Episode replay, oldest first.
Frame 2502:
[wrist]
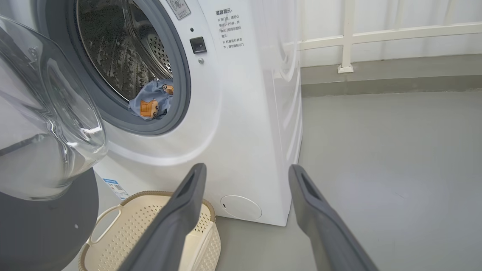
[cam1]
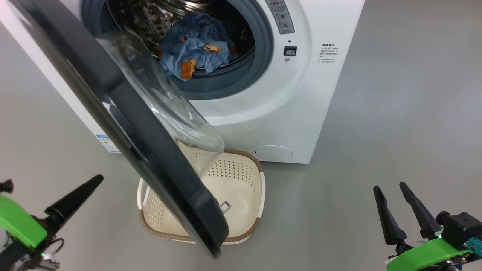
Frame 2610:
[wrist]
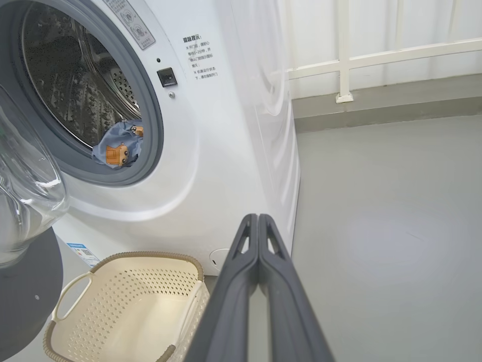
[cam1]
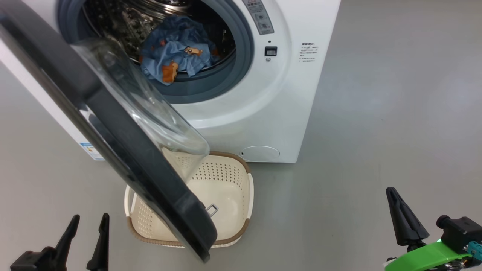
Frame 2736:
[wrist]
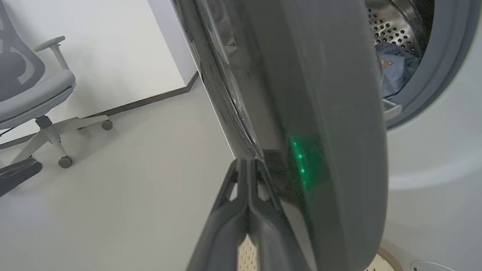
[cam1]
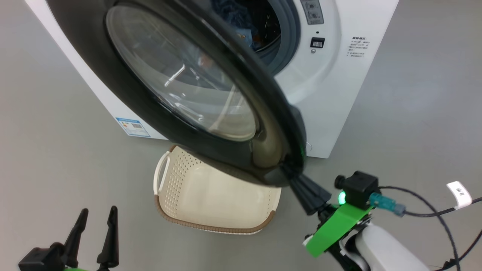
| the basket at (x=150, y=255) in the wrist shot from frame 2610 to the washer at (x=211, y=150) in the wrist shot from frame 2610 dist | 31.1 cm |
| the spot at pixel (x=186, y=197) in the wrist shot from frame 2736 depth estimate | 76.8 cm |
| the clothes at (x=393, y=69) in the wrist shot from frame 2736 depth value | 36.2 cm |
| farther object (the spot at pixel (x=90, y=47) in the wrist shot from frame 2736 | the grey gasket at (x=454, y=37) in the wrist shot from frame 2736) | The spot at pixel (x=90, y=47) in the wrist shot from frame 2736 |
